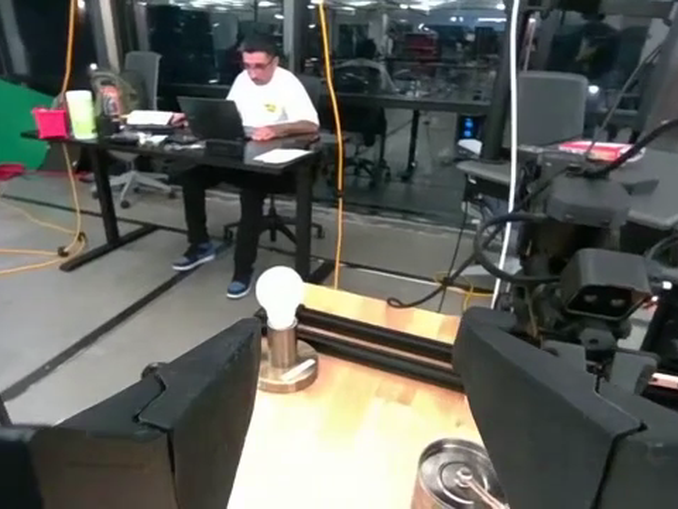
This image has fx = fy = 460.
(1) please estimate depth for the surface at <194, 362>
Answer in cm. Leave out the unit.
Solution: 7.8
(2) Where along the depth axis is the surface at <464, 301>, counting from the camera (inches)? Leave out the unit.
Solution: 101.1
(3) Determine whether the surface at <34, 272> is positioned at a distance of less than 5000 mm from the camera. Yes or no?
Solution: Yes
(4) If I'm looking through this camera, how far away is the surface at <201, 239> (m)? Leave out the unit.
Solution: 2.745
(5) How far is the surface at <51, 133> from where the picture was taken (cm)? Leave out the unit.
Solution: 234.8
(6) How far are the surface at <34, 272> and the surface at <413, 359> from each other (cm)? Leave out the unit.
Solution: 265.6
